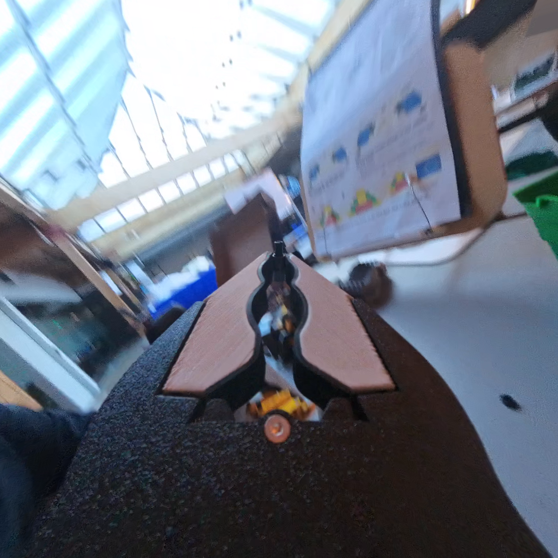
- the thin black pin at (278, 252) compared to the cardboard box at (475, 128), nearer: the thin black pin
- sensor-to-point (482, 97) distance: 268 millimeters
- far object point (402, 153) vs point (270, 287): point (270, 287)
- point (60, 372) camera depth: 3746 millimeters
- estimated depth of point (69, 151): 4301 millimeters
- camera depth of point (68, 152): 4291 millimeters
- depth to point (198, 393): 63 millimeters
